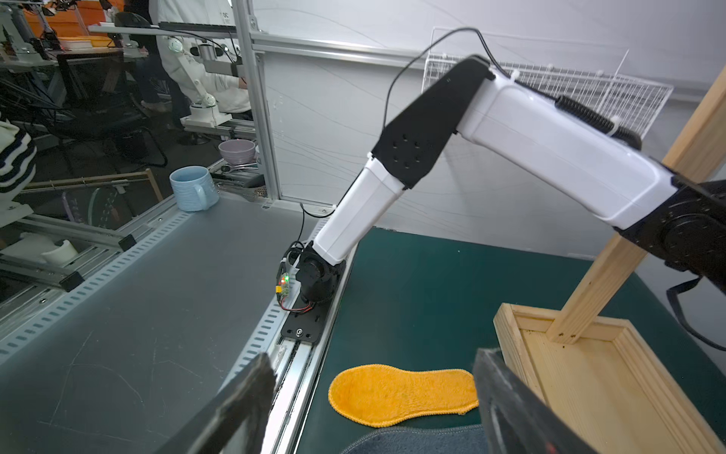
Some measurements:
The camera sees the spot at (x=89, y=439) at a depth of 32.5 centimeters.
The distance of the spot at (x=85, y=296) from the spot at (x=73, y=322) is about 5.6 centimeters.
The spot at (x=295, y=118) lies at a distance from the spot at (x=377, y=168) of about 45.9 centimeters.
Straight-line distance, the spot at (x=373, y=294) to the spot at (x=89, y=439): 44.6 centimeters.
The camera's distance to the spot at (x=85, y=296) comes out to 48.5 centimeters.
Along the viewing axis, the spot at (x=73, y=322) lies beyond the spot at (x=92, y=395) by 8.2 centimeters.
